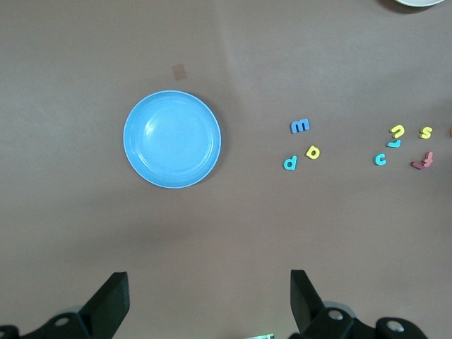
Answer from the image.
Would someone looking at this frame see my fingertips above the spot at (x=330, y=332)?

yes

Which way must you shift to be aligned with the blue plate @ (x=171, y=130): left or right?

left

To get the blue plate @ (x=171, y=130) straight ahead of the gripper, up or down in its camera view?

up

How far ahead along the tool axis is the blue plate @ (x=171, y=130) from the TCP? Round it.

41 cm

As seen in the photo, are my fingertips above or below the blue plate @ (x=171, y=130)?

below

